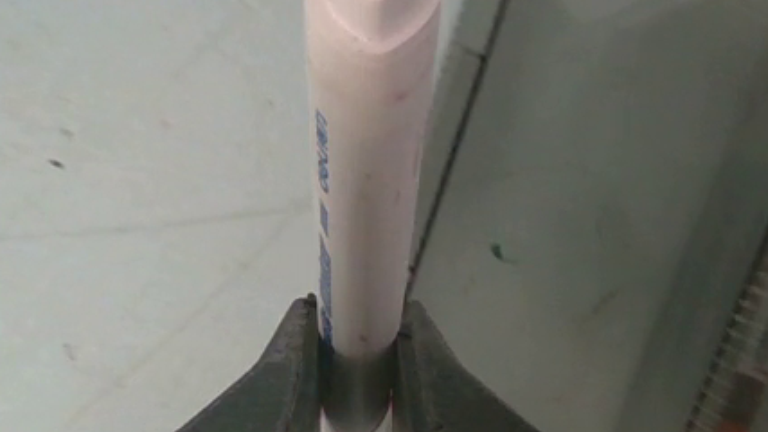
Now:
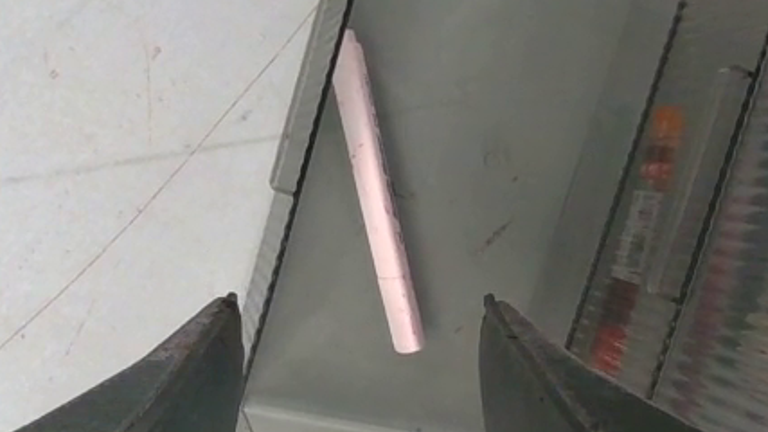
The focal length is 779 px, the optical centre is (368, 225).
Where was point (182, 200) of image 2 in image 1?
[286, 256]
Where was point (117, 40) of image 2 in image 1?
[230, 92]
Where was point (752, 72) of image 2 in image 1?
out of view
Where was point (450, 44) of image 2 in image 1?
[567, 104]
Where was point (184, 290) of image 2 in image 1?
hidden
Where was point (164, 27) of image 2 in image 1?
[278, 80]
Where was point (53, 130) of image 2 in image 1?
[161, 181]
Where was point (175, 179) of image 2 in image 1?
[280, 234]
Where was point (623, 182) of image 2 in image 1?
[753, 269]
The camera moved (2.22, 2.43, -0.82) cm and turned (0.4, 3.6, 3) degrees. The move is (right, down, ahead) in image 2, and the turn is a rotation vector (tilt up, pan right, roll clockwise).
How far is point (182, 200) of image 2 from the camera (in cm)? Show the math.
Same point in image 1: (286, 256)
Lens distortion: small
With the camera's turn undone = (286, 256) rotated by (-0.4, -3.6, -3) degrees = (238, 267)
Shift in y = 267 − 200 = 67 px
Pixels from centre = 267 − 225 = 42 px
Depth = (focal length × move down − pixels from centre × move ahead) / shift = (779 × 2.43 − 42 × (-0.82)) / 67 = (1892.97 − (-34.44)) / 67 = 1927.41 / 67 = 28.8 cm
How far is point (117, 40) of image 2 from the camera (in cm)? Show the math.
Same point in image 1: (230, 92)
Lens distortion: small
With the camera's turn undone = (230, 92) rotated by (-0.4, -3.6, -3) degrees = (172, 105)
Shift in y = 105 − 40 = 65 px
Pixels from centre = 105 − 225 = -120 px
Depth = (focal length × move down − pixels from centre × move ahead) / shift = (779 × 2.43 − (-120) × (-0.82)) / 65 = (1892.97 − 98.4) / 65 = 1794.57 / 65 = 27.6 cm
